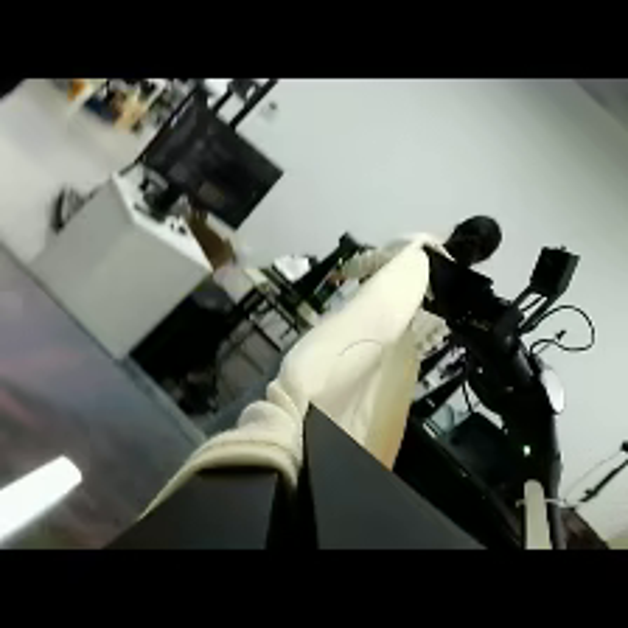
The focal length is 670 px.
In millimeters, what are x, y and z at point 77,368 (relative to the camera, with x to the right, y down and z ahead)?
(-367, 75, 1148)

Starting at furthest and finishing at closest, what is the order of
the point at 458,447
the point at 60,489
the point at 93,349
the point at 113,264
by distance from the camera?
the point at 113,264 > the point at 458,447 > the point at 93,349 > the point at 60,489

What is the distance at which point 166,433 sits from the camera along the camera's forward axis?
4.013ft

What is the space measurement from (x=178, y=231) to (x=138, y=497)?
187.4 centimetres

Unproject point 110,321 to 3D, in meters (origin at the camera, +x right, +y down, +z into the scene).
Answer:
(-0.714, -0.015, 2.646)

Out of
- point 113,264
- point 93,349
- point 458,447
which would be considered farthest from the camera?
point 113,264

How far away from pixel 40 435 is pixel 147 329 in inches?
71.19

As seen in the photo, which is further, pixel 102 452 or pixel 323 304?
pixel 323 304

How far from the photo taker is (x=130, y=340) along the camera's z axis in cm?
272.7

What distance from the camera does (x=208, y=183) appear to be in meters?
2.701

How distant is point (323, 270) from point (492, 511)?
4.321ft

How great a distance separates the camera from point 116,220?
2.507 m

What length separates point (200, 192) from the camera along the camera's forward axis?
2708 millimetres

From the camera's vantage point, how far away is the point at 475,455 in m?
1.730

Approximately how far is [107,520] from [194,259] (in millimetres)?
1810

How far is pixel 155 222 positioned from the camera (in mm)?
2619

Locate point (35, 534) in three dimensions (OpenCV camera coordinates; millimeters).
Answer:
(-304, 247, 793)

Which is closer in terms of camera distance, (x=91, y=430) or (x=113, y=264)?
(x=91, y=430)

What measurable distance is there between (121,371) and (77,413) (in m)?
0.219

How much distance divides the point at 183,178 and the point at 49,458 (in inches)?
74.37

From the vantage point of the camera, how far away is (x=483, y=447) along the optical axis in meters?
1.734

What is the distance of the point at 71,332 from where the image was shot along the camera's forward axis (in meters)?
1.223

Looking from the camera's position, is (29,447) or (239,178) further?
(239,178)
